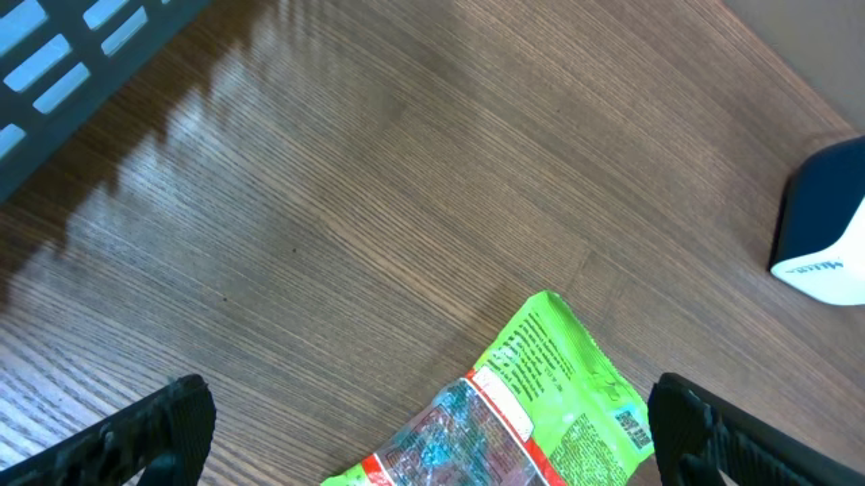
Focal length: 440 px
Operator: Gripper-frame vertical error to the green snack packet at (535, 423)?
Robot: down: 0.14m
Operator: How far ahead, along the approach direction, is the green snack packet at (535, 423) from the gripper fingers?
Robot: 0.11m
